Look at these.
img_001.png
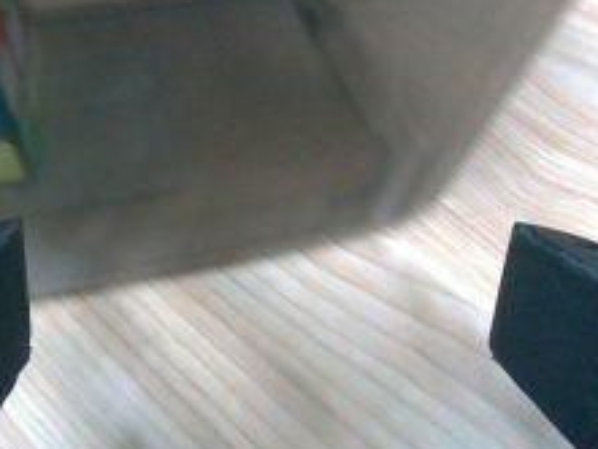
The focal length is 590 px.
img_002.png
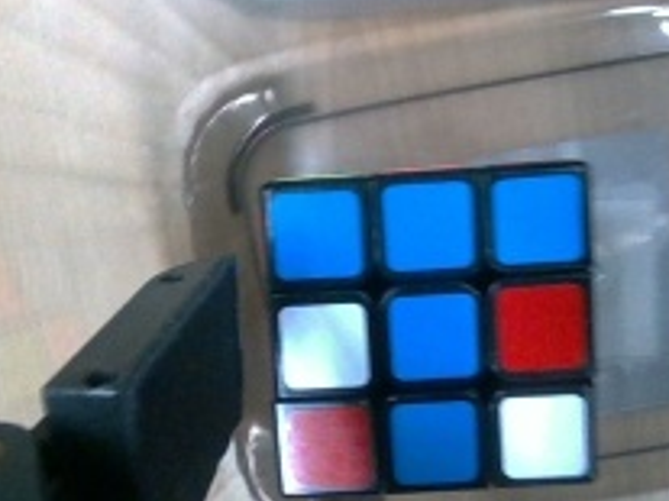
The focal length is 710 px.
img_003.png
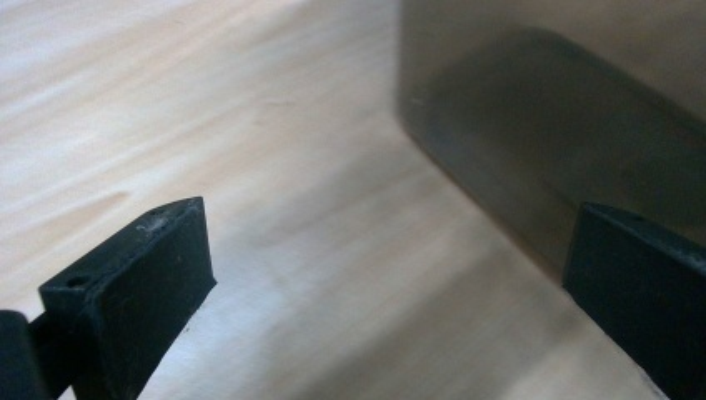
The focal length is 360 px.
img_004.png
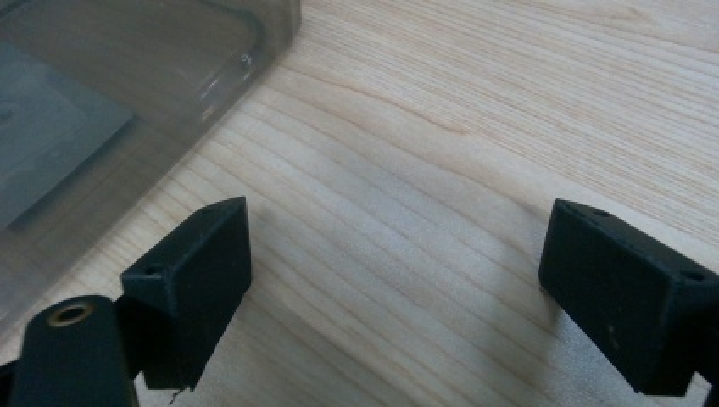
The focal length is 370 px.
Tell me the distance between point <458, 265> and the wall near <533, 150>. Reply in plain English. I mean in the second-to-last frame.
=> Just about 2.8 inches.
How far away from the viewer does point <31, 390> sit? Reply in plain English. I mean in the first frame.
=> Looks like 4.9 inches.
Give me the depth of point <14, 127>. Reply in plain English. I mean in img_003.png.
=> Close to 6.7 inches.
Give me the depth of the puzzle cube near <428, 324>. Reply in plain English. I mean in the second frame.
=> The camera is 4.7 inches from the puzzle cube near <428, 324>.
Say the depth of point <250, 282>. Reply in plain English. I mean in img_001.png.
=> I'd estimate 5.9 inches.
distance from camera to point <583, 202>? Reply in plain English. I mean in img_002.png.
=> Its depth is about 4.4 inches.
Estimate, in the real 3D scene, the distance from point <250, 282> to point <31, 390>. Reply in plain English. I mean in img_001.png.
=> My estimate is 2.3 inches.
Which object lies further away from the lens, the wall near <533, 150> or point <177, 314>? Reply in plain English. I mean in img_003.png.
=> That's the wall near <533, 150>.
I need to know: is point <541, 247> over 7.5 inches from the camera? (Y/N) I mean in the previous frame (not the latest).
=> N
